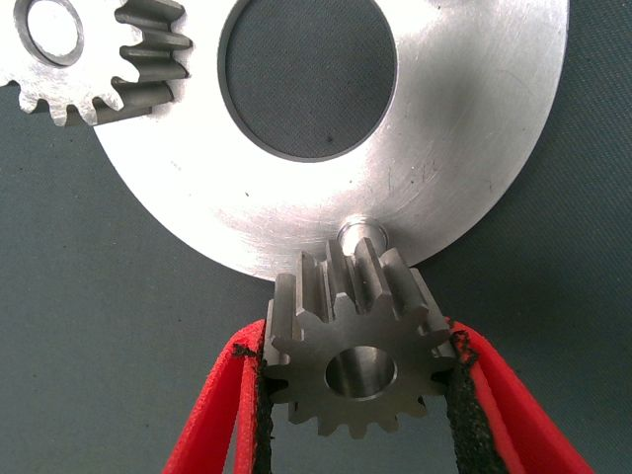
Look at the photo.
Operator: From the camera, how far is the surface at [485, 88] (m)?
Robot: 0.11 m.
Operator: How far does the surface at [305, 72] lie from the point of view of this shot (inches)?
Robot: 4 in.
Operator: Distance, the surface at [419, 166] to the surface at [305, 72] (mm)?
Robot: 44 mm.
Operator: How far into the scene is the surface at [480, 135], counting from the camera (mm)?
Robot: 111 mm.
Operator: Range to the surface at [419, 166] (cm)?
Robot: 12 cm.
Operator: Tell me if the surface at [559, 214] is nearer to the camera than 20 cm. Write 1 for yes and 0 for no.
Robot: 1
